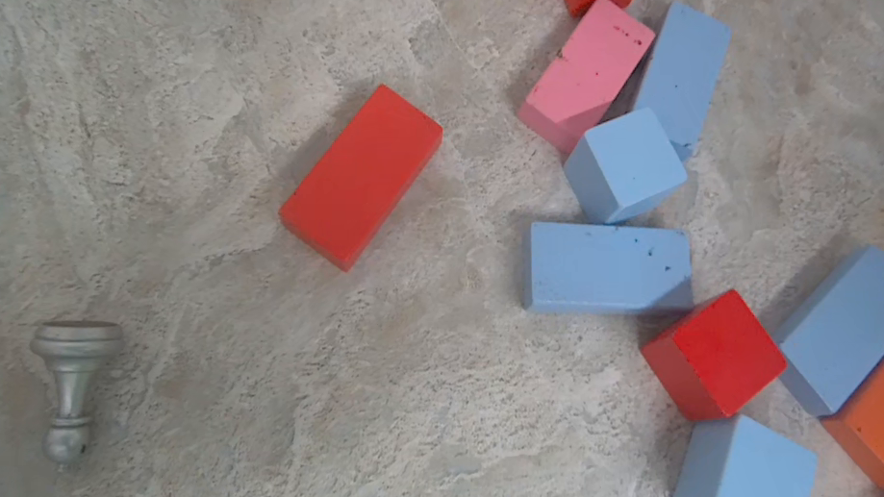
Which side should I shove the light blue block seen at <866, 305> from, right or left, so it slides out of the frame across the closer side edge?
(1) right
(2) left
(2)
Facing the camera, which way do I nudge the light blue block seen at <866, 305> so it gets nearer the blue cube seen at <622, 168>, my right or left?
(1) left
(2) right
(2)
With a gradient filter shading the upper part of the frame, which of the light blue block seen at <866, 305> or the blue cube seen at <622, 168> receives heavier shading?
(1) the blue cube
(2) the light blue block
(1)
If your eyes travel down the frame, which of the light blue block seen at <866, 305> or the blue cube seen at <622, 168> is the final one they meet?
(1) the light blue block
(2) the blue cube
(1)
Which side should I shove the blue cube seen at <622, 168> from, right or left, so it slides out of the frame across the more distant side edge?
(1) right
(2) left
(1)
